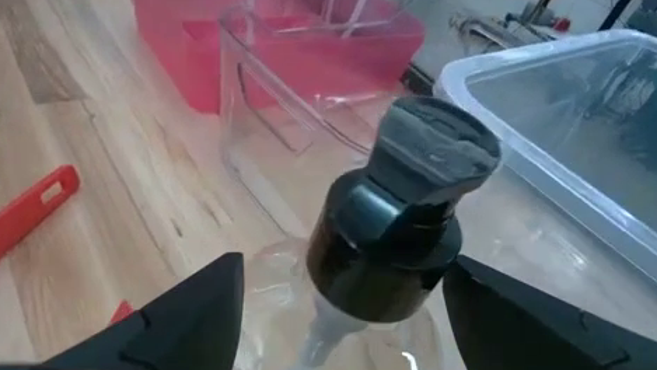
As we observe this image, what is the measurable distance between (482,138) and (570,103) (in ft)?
0.889

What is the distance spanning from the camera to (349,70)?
1.366 ft

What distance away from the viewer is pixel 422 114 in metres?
0.086

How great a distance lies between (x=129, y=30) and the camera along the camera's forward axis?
0.432 m

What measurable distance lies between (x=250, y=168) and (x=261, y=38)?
92mm

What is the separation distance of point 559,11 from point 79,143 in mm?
4029

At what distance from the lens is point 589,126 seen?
1.174ft

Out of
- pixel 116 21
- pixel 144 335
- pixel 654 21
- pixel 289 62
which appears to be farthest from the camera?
pixel 654 21

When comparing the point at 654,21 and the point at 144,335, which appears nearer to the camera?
the point at 144,335

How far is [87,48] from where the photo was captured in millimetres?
392

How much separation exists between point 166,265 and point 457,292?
7.88 inches

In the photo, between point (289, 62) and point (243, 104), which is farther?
point (289, 62)

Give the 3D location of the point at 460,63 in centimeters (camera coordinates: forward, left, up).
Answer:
(20.8, -5.8, 5.4)

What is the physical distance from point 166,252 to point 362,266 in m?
0.209

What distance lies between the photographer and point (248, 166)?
13.11 inches

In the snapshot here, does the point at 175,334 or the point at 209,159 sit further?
the point at 209,159

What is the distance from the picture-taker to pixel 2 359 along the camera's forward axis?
0.196 metres

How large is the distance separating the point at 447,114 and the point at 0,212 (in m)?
0.242

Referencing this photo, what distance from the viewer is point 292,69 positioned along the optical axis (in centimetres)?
36.7

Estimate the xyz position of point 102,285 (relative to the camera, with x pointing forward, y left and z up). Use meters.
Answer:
(0.237, 0.122, -0.054)

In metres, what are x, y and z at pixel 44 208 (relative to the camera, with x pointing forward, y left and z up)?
(0.252, 0.164, -0.013)

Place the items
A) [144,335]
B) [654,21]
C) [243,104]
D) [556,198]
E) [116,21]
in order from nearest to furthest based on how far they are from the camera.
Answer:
1. [144,335]
2. [556,198]
3. [243,104]
4. [116,21]
5. [654,21]

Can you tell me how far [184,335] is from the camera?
0.066m
